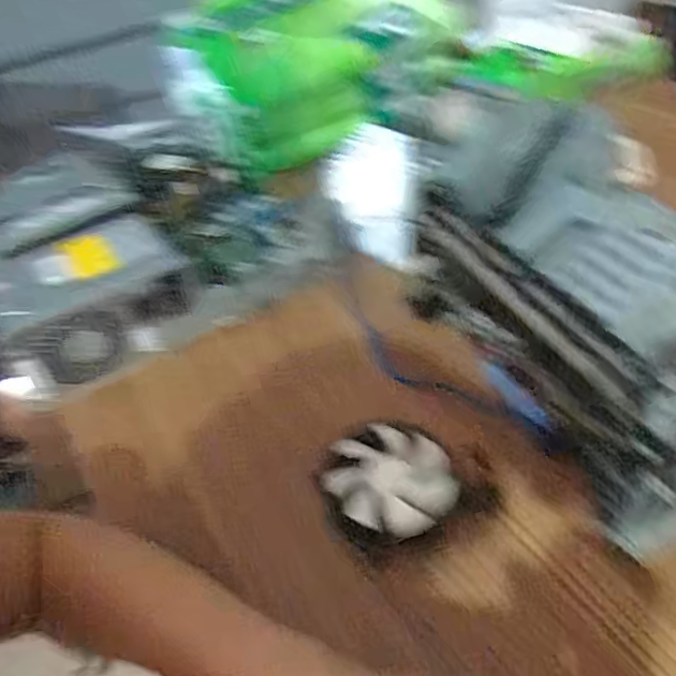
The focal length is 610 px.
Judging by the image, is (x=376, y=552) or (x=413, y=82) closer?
(x=376, y=552)

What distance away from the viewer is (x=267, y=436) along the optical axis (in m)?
0.50

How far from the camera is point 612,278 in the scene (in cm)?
44.9

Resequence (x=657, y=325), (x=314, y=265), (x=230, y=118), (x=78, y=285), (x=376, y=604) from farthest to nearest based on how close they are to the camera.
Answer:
(x=230, y=118), (x=314, y=265), (x=78, y=285), (x=657, y=325), (x=376, y=604)

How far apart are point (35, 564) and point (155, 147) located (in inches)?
23.13

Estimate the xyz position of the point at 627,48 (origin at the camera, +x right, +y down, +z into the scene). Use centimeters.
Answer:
(49.2, -49.2, 103.2)

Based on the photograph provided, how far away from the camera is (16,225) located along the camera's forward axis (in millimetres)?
629

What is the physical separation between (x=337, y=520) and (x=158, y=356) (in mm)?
245

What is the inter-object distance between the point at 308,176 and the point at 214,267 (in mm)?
211

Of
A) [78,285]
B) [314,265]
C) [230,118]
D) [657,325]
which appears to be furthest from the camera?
[230,118]

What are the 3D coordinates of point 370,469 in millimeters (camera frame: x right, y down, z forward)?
(23, 94, 435)

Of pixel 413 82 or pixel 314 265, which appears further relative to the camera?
pixel 413 82

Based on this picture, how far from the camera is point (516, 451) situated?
1.522 feet

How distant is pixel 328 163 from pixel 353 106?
107 millimetres

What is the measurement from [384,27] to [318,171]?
0.665 ft

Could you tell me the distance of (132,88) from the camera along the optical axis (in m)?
1.22

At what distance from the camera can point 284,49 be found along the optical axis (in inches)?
29.94

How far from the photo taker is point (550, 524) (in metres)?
0.42

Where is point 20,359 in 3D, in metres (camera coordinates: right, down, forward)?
(-0.259, 0.018, 0.496)

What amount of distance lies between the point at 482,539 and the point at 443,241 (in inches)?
8.78

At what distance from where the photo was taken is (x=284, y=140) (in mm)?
803

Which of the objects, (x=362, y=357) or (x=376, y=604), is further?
(x=362, y=357)

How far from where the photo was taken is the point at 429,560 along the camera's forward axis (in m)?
0.40
